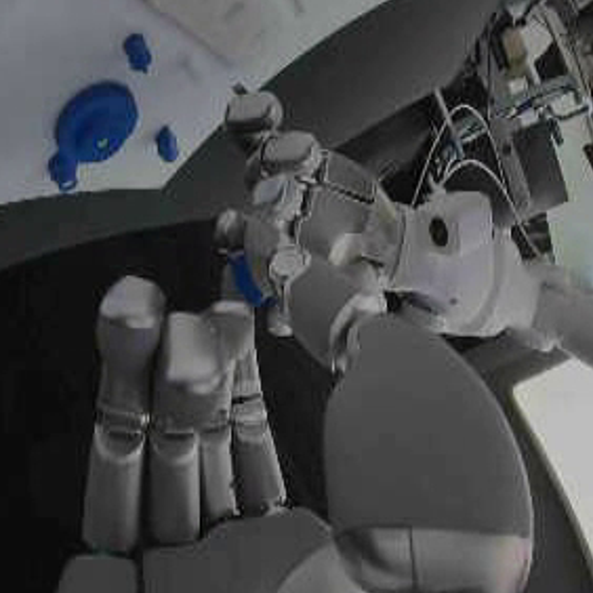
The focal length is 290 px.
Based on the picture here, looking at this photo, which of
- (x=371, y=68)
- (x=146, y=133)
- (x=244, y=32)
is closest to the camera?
(x=244, y=32)

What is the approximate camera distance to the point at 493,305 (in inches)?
9.43

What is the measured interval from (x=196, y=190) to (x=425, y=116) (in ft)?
4.07

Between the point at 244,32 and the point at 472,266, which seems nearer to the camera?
the point at 244,32

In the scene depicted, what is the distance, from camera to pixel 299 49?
240 millimetres

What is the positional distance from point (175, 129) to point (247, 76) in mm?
78

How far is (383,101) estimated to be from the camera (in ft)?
1.65

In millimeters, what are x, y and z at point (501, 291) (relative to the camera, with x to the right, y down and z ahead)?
(198, -10, 235)

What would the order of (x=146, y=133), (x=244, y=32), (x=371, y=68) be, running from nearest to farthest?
(x=244, y=32) → (x=146, y=133) → (x=371, y=68)

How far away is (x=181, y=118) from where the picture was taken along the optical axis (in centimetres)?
23.8

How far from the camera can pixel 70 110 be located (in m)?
0.13

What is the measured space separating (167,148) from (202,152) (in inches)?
4.22

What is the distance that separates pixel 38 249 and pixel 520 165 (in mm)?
1432

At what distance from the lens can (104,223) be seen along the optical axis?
0.31 metres

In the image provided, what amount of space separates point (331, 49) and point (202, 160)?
7.61 inches

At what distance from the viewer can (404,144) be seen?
4.230 feet

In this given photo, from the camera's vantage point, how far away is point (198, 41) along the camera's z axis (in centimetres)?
16.5

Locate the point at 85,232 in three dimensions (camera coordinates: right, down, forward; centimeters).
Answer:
(-26.0, -7.3, 29.3)

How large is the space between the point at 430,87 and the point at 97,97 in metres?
0.61

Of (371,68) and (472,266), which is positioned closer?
(472,266)

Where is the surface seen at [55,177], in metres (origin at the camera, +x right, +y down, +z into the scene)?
(-0.176, -0.078, 0.161)

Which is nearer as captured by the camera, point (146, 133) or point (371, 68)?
point (146, 133)

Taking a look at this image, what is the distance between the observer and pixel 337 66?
30.8 cm
